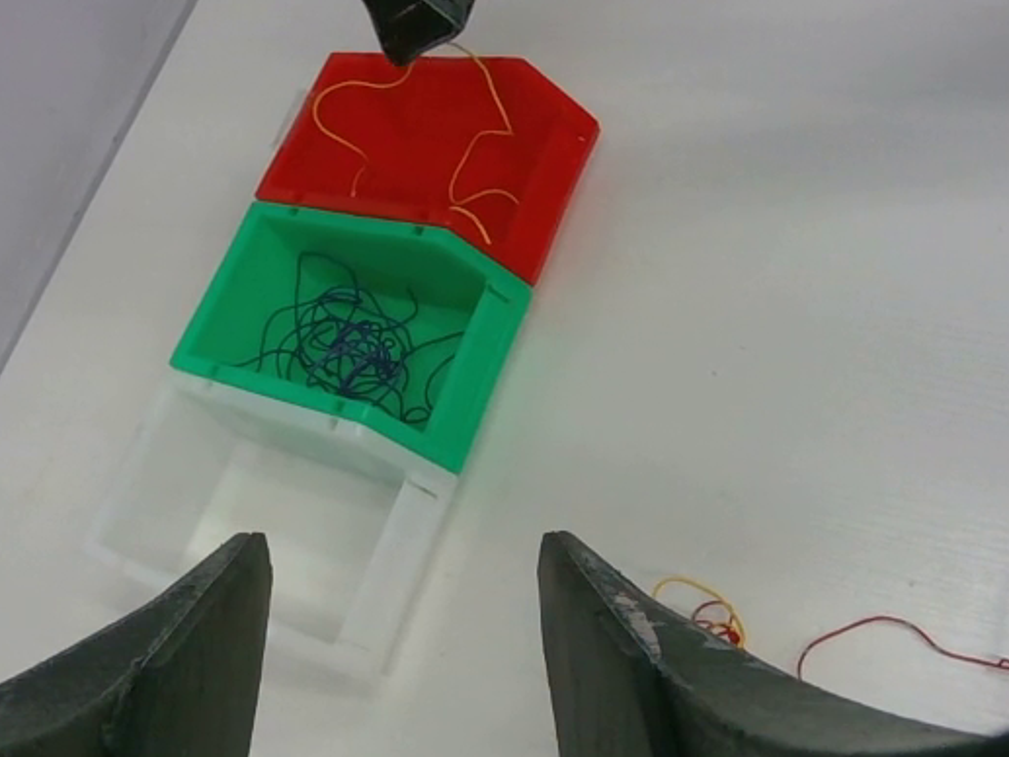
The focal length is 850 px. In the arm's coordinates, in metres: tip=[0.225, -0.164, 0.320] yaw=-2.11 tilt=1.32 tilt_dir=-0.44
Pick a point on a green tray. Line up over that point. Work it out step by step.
Green tray: at (408, 260)
Spot straight below the gripper: (649, 719)
Error right in the image: about -0.100 m
Error up in the image: about 0.259 m
Image right, in the arm's axes = (cos(yaw), sin(yaw)) = (cos(-2.11), sin(-2.11)) = (-0.513, -0.858)
Image up, in the arm's axes = (-sin(yaw), cos(yaw)) = (0.858, -0.513)
Move = error right * image right + error up * image up = -0.100 * (-0.513, -0.858) + 0.259 * (0.858, -0.513) = (0.274, -0.047) m
Target = tip + move = (0.225, -0.164) + (0.274, -0.047) = (0.499, -0.211) m
Distance to move = sqrt(0.274^2 + (-0.047)^2) = 0.278 m
Lined up before the move (within 0.02 m)? 0.278 >= 0.02, so no
